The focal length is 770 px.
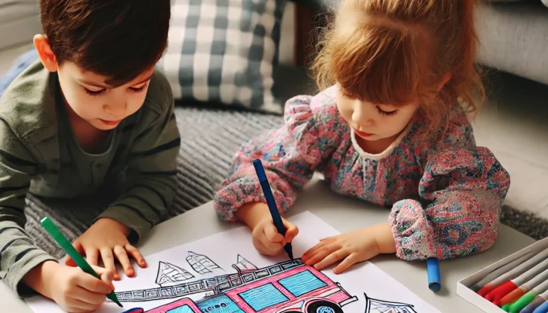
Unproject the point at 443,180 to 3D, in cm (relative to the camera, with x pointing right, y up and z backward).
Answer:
(21, -3, -97)

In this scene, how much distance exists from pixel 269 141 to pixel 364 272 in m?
0.26

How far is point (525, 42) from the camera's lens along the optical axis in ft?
4.27

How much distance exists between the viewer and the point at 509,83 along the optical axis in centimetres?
164

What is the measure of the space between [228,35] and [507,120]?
0.56 metres

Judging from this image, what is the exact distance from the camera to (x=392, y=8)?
83 cm

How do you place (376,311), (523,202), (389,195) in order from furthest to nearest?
(523,202), (389,195), (376,311)

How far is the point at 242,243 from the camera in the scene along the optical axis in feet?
3.08

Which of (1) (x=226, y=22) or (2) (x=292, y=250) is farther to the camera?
(1) (x=226, y=22)

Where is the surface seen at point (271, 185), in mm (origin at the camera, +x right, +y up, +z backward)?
(-4, -38, -990)

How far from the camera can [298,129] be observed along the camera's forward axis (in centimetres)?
102

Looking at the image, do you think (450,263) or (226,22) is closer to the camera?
(450,263)

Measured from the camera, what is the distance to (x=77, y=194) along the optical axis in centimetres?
113

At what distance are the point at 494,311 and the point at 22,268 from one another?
51cm

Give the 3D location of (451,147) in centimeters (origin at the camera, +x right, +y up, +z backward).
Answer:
(22, 1, -95)

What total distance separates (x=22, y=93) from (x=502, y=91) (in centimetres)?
102

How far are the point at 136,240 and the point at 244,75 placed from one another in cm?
59

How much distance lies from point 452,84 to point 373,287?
27 cm

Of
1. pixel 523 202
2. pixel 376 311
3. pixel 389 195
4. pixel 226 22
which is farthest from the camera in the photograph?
pixel 226 22

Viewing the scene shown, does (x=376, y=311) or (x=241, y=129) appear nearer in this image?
(x=376, y=311)

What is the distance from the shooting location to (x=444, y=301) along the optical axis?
2.73 ft

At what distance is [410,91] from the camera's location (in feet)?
2.79

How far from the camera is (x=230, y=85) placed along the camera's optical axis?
1461 millimetres
